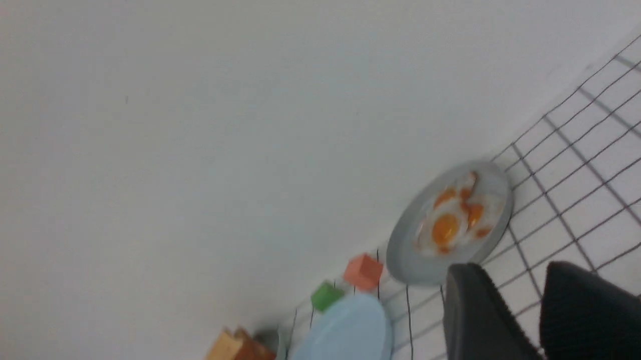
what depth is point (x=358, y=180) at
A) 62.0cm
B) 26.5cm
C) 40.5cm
A)
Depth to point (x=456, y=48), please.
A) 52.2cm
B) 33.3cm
A)
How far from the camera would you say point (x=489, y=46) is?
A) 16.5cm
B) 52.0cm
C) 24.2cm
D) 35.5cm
B)
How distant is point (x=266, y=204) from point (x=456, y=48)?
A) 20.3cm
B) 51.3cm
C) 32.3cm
C)
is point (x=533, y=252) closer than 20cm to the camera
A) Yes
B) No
B)
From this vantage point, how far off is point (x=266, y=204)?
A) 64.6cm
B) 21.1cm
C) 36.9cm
A)
